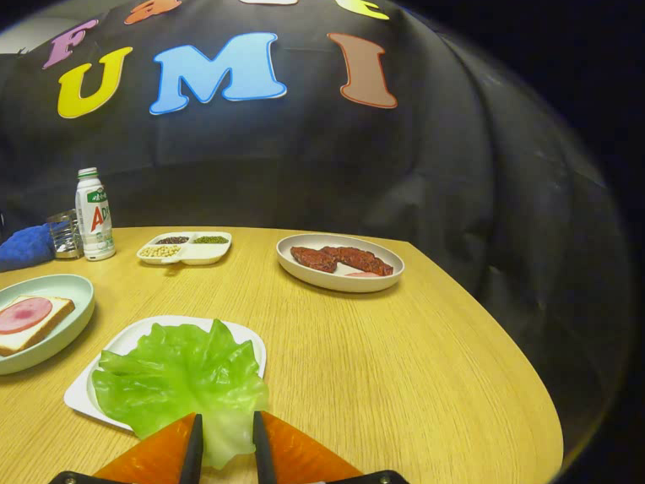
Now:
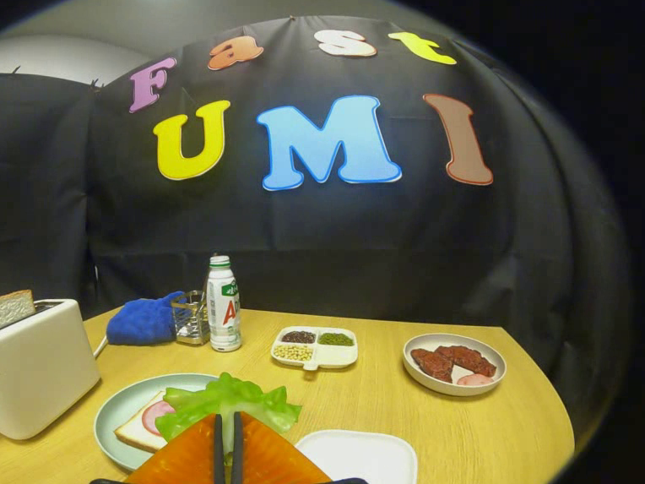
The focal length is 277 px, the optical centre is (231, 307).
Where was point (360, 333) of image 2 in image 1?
[239, 235]
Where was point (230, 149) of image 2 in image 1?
[124, 85]
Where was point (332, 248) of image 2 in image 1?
[213, 161]
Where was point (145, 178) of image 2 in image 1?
[45, 121]
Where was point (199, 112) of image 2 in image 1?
[103, 59]
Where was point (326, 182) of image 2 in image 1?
[210, 102]
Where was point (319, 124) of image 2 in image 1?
[211, 57]
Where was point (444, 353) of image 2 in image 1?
[330, 252]
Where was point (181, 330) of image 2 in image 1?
[59, 248]
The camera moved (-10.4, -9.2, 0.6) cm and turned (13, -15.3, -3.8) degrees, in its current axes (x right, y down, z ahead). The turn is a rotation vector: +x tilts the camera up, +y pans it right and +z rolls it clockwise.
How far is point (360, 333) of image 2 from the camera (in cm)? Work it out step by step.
Match in image 1: (239, 235)
Lens distortion: too large to triangulate
Estimated depth ≈ 57.1 cm
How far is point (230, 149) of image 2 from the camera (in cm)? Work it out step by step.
Match in image 1: (124, 85)
Lens distortion: too large to triangulate
Estimated depth ≈ 68.1 cm
